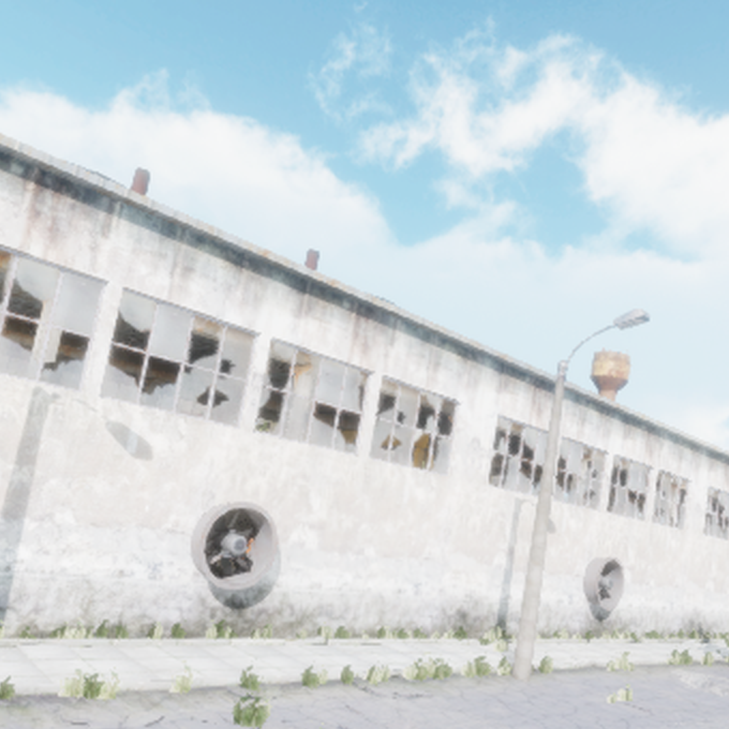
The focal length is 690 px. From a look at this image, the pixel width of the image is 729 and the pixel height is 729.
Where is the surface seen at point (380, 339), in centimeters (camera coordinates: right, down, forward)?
(53, -67, 2132)

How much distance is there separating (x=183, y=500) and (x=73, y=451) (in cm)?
288

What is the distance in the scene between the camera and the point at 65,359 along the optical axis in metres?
33.0

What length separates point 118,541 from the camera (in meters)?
15.8

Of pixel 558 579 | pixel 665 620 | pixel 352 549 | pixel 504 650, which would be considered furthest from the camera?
pixel 665 620

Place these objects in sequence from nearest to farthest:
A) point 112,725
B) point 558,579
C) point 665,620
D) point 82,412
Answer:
point 112,725, point 82,412, point 558,579, point 665,620

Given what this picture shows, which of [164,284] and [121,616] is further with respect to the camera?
[164,284]

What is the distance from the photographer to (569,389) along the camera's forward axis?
27.3m

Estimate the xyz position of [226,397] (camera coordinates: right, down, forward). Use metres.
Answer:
(-6.93, 1.82, 34.88)

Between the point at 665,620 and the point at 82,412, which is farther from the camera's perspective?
the point at 665,620

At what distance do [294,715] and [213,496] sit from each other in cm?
668

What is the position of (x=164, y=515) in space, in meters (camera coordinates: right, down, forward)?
(-4.84, 3.73, 16.56)

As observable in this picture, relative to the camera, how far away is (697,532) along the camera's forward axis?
34.7m

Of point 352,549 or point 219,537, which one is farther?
point 352,549

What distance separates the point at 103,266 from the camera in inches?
633

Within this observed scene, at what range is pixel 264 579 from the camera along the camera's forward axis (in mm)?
18197

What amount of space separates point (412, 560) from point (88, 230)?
13432 millimetres

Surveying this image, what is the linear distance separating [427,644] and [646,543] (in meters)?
15.3

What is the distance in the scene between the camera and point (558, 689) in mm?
17454

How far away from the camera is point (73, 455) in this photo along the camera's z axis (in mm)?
15351

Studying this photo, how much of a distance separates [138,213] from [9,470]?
257 inches

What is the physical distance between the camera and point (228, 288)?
1808 cm

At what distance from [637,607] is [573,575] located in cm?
579
